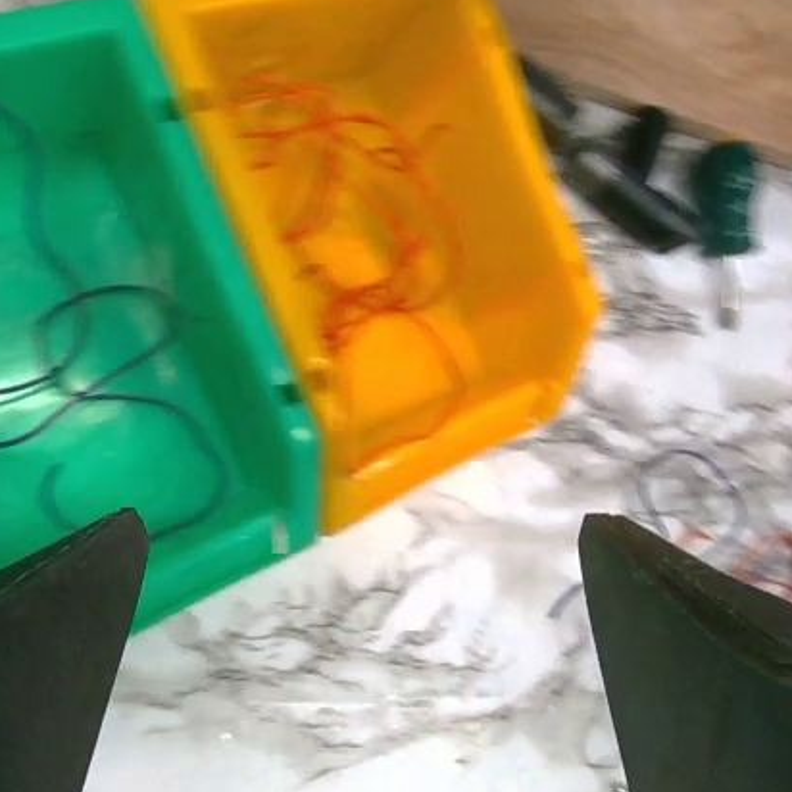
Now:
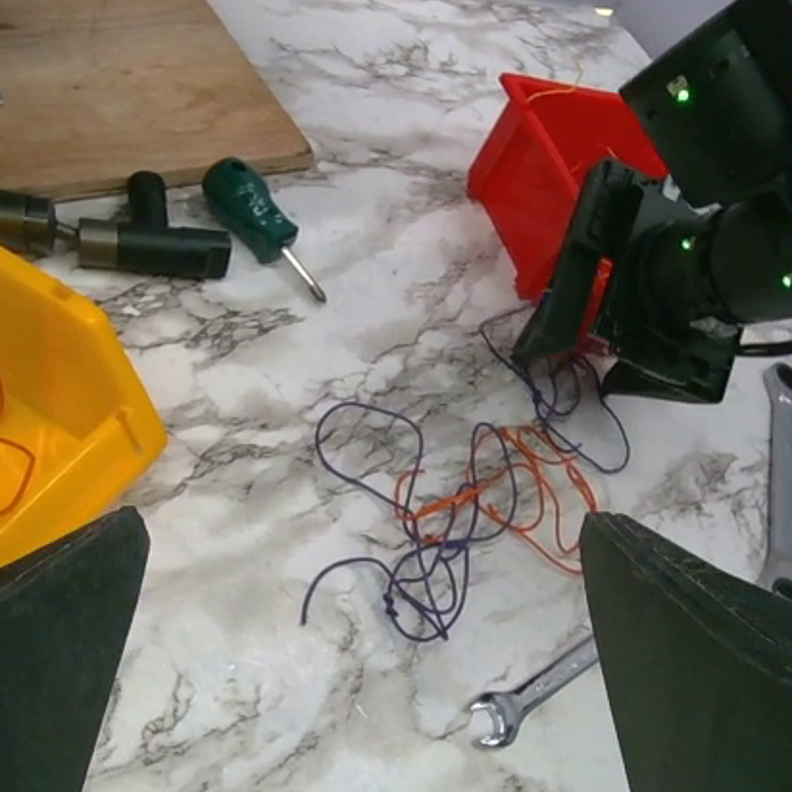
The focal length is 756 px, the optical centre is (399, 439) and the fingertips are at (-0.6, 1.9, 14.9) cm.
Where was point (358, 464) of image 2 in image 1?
[665, 500]
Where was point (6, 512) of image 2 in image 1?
[428, 435]
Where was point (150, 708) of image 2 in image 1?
[414, 620]
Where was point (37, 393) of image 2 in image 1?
[477, 304]
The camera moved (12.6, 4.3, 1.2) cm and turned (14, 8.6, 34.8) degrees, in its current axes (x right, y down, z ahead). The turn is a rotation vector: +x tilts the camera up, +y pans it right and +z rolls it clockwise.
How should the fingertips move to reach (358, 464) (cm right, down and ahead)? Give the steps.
Match in image 1: (665, 500)
Lens distortion: small
Corrected for the turn = (665, 500) rotated by (-14, -8.6, -34.8) degrees = (595, 545)
Parallax in x = 595 - 358 = 237 px
Pixels from centre = 595 - 399 = 196 px
Depth = (focal length · move right - pixels from centre · move ahead) / parallax = (756 · 12.6 - 196 · 1.2) / 237 = (9525.6 - 235.2) / 237 = 9290.4 / 237 = 39.2 cm
Right of the camera = (x - centre x) · depth / focal length = (358 - 399) · 39.2 / 756 = -2.1 cm
Down from the camera = (y - centre y) · depth / focal length = (464 - 439) · 39.2 / 756 = 1.3 cm
From the fingertips = (right, down, depth) - fingertips = (-2.1, 1.3, 39.2) - (-0.6, 1.9, 14.9) = (-1.5, -0.6, 24.3) cm
Between the fingers? no
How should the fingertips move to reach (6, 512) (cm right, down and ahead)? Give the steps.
Match in image 1: (428, 435)
Lens distortion: small
Corrected for the turn = (428, 435) rotated by (-14, -8.6, -34.8) degrees = (368, 630)
Parallax in x = 368 - 6 = 362 px
Pixels from centre = 368 - 399 = -31 px
Depth = (focal length · move right - pixels from centre · move ahead) / parallax = (756 · 12.6 - (-31) · 1.2) / 362 = (9525.6 - (-37.2)) / 362 = 9562.8 / 362 = 26.4 cm
Right of the camera ≈ -13.9 cm
Down from the camera ≈ 2.6 cm
From the fingertips = (right, down, depth) - fingertips = (-13.9, 2.6, 26.4) - (-0.6, 1.9, 14.9) = (-13.3, 0.7, 11.5) cm
Between the fingers? no
